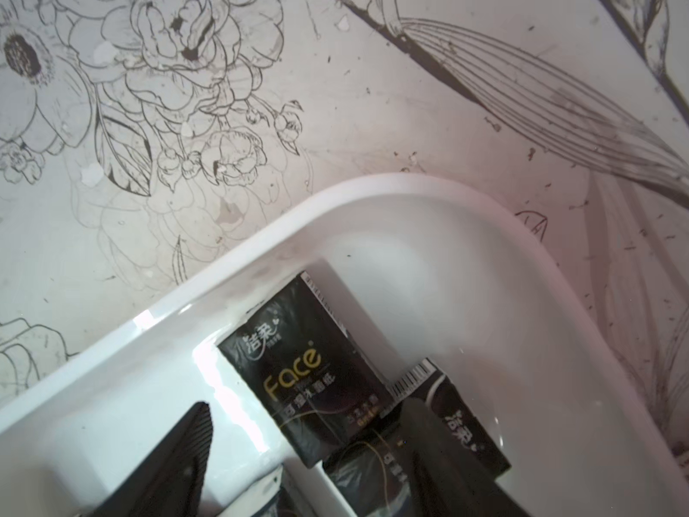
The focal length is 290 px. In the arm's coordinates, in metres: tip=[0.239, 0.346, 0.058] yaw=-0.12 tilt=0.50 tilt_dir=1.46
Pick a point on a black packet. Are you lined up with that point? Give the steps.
Black packet: at (292, 352)
Where the gripper would land: (309, 386)
Offset right in the picture ~ -0.007 m
Offset up in the picture ~ 0.013 m
Picture right, in the arm's axes = (cos(yaw), sin(yaw)) = (cos(-0.12), sin(-0.12)) = (0.993, -0.120)
Picture up, in the arm's axes = (-sin(yaw), cos(yaw)) = (0.120, 0.993)
Move = offset right * picture right + offset up * picture up = -0.007 * (0.993, -0.120) + 0.013 * (0.120, 0.993) = (-0.005, 0.014) m
Target = tip + move = (0.239, 0.346) + (-0.005, 0.014) = (0.234, 0.360) m
Distance to move = sqrt((-0.005)**2 + 0.014**2) = 0.015 m
Lined up (within 0.02 m)? 0.015 < 0.02, so yes
